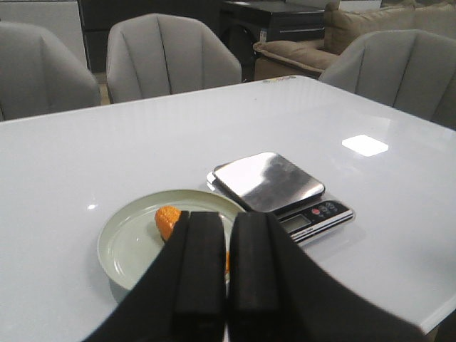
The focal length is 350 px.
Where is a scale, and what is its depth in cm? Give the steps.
Location: (263, 182)
Edges: (232, 161), (332, 228)
Apparent size = √((332 - 232)² + (228 - 161)²) = 120 px
True size ≈ 19.4 cm
Distance = focal length × true size / apparent size = 350 × 19.4 / 120 = 56.6 cm
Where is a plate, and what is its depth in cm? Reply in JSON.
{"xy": [130, 242], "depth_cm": 45.1}
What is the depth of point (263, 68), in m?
2.093
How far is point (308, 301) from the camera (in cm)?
6.9
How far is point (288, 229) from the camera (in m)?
0.467
